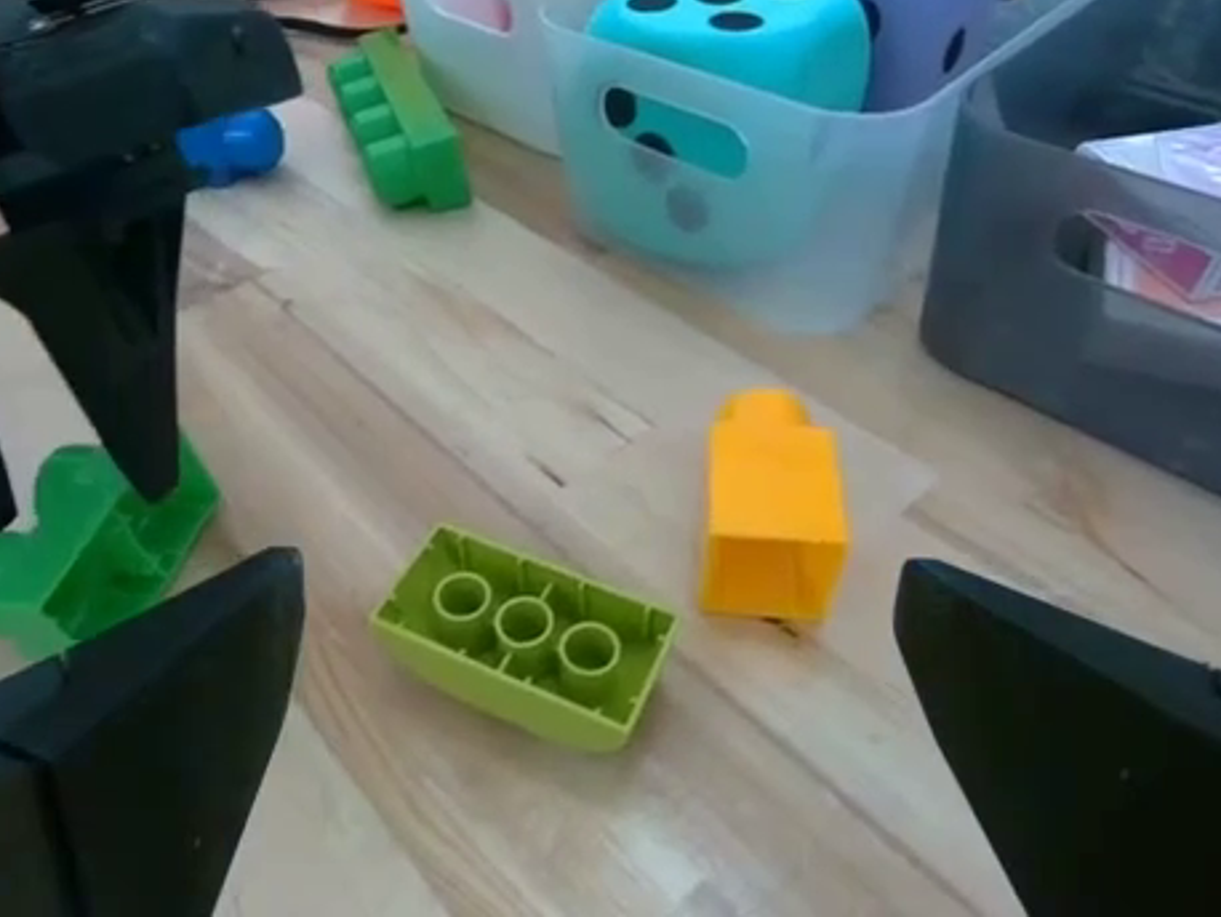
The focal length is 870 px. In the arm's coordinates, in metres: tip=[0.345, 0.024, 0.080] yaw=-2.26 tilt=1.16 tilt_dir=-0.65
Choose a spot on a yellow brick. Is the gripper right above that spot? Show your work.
Yellow brick: at (771, 510)
Going straight down, the gripper lands at: (620, 875)
Offset right in the picture ~ 0.040 m
Offset up in the picture ~ 0.069 m
Picture right, in the arm's axes = (cos(yaw), sin(yaw)) = (cos(-2.26), sin(-2.26)) = (-0.636, -0.772)
Picture up, in the arm's axes = (-sin(yaw), cos(yaw)) = (0.772, -0.636)
Move = offset right * picture right + offset up * picture up = 0.040 * (-0.636, -0.772) + 0.069 * (0.772, -0.636) = (0.028, -0.075) m
New position = tip + move = (0.345, 0.024) + (0.028, -0.075) = (0.373, -0.051) m
Length of the move = sqrt(0.028**2 + (-0.075)**2) = 0.080 m
Lined up (within 0.02 m)? 0.080 >= 0.02, so no
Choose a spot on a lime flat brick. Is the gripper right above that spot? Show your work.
Lime flat brick: at (526, 635)
Going straight down, the gripper lands at: (620, 875)
Offset right in the picture ~ -0.018 m
Offset up in the picture ~ 0.049 m
Picture right, in the arm's axes = (cos(yaw), sin(yaw)) = (cos(-2.26), sin(-2.26)) = (-0.636, -0.772)
Picture up, in the arm's axes = (-sin(yaw), cos(yaw)) = (0.772, -0.636)
Move = offset right * picture right + offset up * picture up = -0.018 * (-0.636, -0.772) + 0.049 * (0.772, -0.636) = (0.049, -0.017) m
New position = tip + move = (0.345, 0.024) + (0.049, -0.017) = (0.394, 0.007) m
Length of the move = sqrt(0.049**2 + (-0.017)**2) = 0.052 m
Lined up (within 0.02 m)? 0.052 >= 0.02, so no
